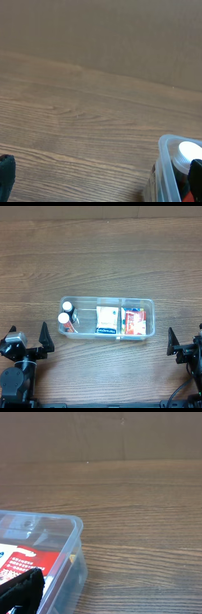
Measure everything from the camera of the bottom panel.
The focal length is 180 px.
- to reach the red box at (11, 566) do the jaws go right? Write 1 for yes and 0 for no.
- 0
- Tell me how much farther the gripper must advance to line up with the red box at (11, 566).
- About 0.116m, forward only.
